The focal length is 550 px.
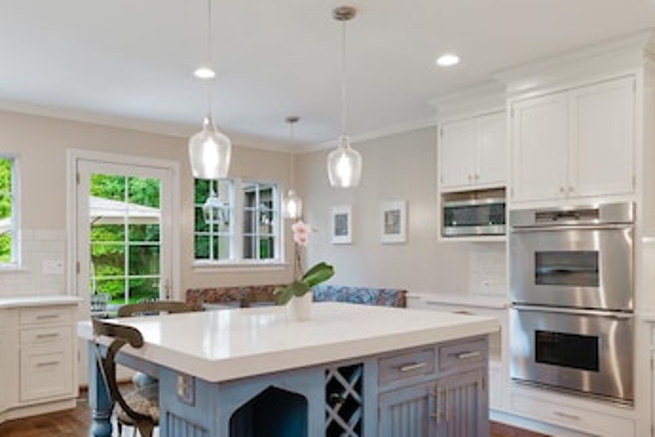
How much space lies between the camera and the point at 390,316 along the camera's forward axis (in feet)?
9.25

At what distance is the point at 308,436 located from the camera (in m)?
1.94

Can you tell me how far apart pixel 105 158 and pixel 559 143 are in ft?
12.7

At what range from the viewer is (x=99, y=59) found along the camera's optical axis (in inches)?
143

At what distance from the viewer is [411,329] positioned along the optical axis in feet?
7.69

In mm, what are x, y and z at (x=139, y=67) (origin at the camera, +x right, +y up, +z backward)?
(-1289, 1014, -3773)

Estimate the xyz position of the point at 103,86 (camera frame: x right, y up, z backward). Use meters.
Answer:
(-1.72, 0.99, -4.19)

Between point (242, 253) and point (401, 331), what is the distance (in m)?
4.07

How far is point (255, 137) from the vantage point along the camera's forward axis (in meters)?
6.06

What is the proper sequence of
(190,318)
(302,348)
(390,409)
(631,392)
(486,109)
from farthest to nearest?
1. (486,109)
2. (631,392)
3. (190,318)
4. (390,409)
5. (302,348)

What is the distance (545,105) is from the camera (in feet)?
12.7

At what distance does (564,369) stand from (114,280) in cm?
389

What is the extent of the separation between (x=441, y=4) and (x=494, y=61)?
3.42ft

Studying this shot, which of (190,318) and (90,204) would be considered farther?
(90,204)

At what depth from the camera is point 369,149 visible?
581 centimetres

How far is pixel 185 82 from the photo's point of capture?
4106mm

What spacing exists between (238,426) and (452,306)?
255cm

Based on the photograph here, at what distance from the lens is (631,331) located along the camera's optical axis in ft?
11.0

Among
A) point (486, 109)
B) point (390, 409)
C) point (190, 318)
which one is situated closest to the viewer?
point (390, 409)

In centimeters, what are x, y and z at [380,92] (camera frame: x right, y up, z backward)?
(41, 98, -447)

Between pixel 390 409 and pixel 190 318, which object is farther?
pixel 190 318

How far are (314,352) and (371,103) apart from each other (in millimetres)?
3230
